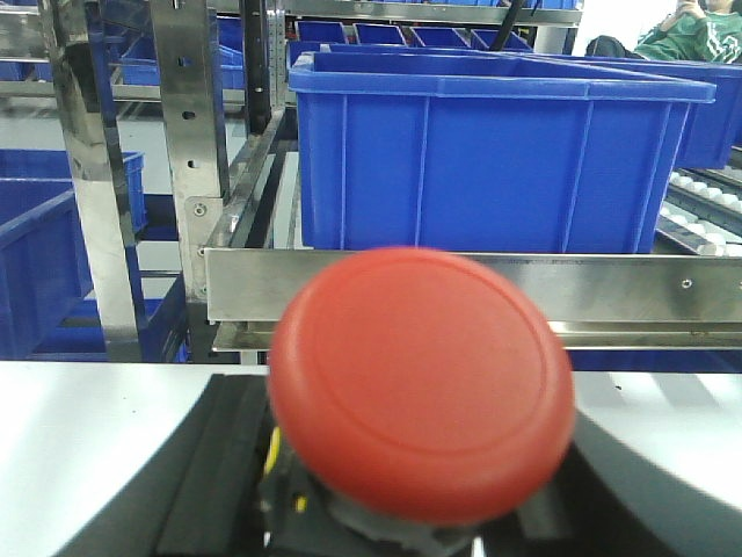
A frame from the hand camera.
Hey, how wide's the red button near (424, 384) (meters)? Number only.

0.044

